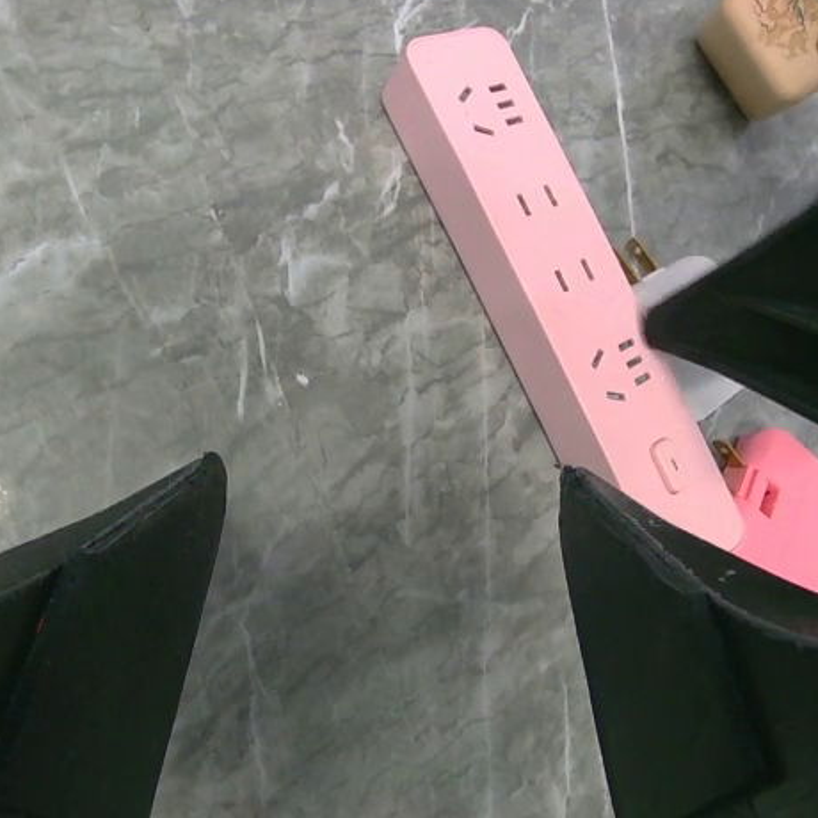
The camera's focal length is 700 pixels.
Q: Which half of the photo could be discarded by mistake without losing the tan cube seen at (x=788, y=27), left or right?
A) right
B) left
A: B
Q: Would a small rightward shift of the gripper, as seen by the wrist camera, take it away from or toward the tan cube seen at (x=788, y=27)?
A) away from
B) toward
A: B
